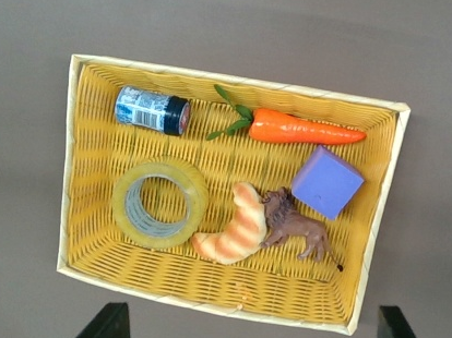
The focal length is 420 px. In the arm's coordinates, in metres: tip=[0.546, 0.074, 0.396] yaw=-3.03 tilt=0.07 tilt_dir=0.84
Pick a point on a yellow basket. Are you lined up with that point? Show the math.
Yellow basket: pixel (276, 288)
Spot straight below the gripper: (290, 158)
Error right in the picture ≈ -0.019 m
Error up in the picture ≈ -0.173 m
Picture right, in the arm's axes = (cos(yaw), sin(yaw)) = (cos(-3.03), sin(-3.03)) = (-0.994, -0.111)
Picture up, in the arm's axes = (-sin(yaw), cos(yaw)) = (0.111, -0.994)
Move = error right × picture right + error up × picture up = -0.019 × (-0.994, -0.111) + (-0.173) × (0.111, -0.994) = (0.000, 0.174) m
Goal = tip + move = (0.546, 0.074) + (0.000, 0.174) = (0.546, 0.248) m
Length of the move = √(0.000² + 0.174²) = 0.174 m
Lined up (within 0.02 m)? 0.174 ≥ 0.02, so no
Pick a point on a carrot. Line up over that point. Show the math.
Carrot: pixel (269, 124)
Spot straight below the gripper: (290, 158)
Error right in the picture ≈ -0.024 m
Error up in the picture ≈ 0.047 m
Picture right, in the arm's axes = (cos(yaw), sin(yaw)) = (cos(-3.03), sin(-3.03)) = (-0.994, -0.111)
Picture up, in the arm's axes = (-sin(yaw), cos(yaw)) = (0.111, -0.994)
Move = error right × picture right + error up × picture up = -0.024 × (-0.994, -0.111) + 0.047 × (0.111, -0.994) = (0.029, -0.044) m
Goal = tip + move = (0.546, 0.074) + (0.029, -0.044) = (0.575, 0.030) m
Length of the move = √(0.029² + (-0.044)²) = 0.053 m
Lined up before the move (within 0.02 m)? 0.053 ≥ 0.02, so no
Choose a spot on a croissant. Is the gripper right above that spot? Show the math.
Croissant: pixel (230, 246)
Spot straight below the gripper: (290, 158)
Error right in the picture ≈ -0.077 m
Error up in the picture ≈ -0.109 m
Picture right, in the arm's axes = (cos(yaw), sin(yaw)) = (cos(-3.03), sin(-3.03)) = (-0.994, -0.111)
Picture up, in the arm's axes = (-sin(yaw), cos(yaw)) = (0.111, -0.994)
Move = error right × picture right + error up × picture up = -0.077 × (-0.994, -0.111) + (-0.109) × (0.111, -0.994) = (0.064, 0.117) m
Goal = tip + move = (0.546, 0.074) + (0.064, 0.117) = (0.610, 0.191) m
Length of the move = √(0.064² + 0.117²) = 0.133 m
Lined up (within 0.02 m)? 0.133 ≥ 0.02, so no
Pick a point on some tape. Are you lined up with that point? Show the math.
Tape: pixel (150, 233)
Spot straight below the gripper: (290, 158)
Error right in the picture ≈ -0.178 m
Error up in the picture ≈ -0.090 m
Picture right, in the arm's axes = (cos(yaw), sin(yaw)) = (cos(-3.03), sin(-3.03)) = (-0.994, -0.111)
Picture up, in the arm's axes = (-sin(yaw), cos(yaw)) = (0.111, -0.994)
Move = error right × picture right + error up × picture up = -0.178 × (-0.994, -0.111) + (-0.090) × (0.111, -0.994) = (0.167, 0.109) m
Goal = tip + move = (0.546, 0.074) + (0.167, 0.109) = (0.713, 0.183) m
Length of the move = √(0.167² + 0.109²) = 0.199 m
Lined up (within 0.02 m)? 0.199 ≥ 0.02, so no
